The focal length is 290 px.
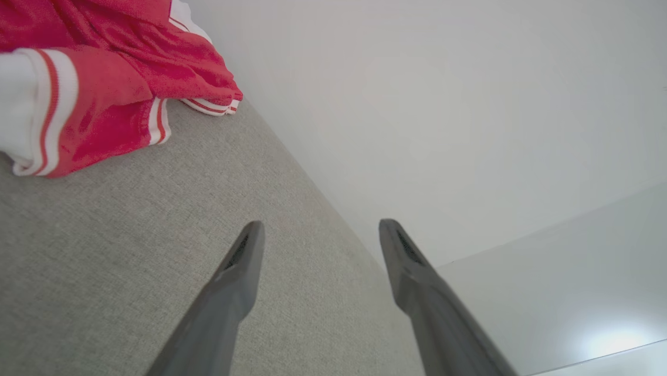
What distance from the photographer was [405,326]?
451mm

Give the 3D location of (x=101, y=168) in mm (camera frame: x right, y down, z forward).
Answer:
(-140, -11, 165)

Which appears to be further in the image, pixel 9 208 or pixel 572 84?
pixel 572 84

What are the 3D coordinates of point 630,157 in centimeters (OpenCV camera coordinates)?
(67.1, -6.8, 64.0)

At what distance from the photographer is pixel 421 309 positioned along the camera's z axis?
71mm

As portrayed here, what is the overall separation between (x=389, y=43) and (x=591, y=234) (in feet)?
2.482

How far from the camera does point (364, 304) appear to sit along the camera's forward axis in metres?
0.374

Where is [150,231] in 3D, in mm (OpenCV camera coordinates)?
(-114, 27, 174)

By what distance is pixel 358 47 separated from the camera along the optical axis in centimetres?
48.8

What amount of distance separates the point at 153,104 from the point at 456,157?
57.4cm

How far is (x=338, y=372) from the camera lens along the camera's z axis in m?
0.269

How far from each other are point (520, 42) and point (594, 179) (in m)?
0.406

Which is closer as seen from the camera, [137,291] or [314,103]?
[137,291]

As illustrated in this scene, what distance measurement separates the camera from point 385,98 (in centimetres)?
54.3

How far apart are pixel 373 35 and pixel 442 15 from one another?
11.4 cm

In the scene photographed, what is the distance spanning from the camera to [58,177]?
143mm

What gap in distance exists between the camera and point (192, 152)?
23.6cm

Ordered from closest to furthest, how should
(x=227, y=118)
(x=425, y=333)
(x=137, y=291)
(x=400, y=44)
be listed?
(x=425, y=333), (x=137, y=291), (x=227, y=118), (x=400, y=44)

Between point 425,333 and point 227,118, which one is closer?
point 425,333

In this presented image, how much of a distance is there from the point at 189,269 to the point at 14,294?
0.085 m

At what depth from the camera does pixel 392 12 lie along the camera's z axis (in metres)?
0.461

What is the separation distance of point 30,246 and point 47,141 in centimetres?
5.0

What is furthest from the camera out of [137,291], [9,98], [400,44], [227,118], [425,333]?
[400,44]
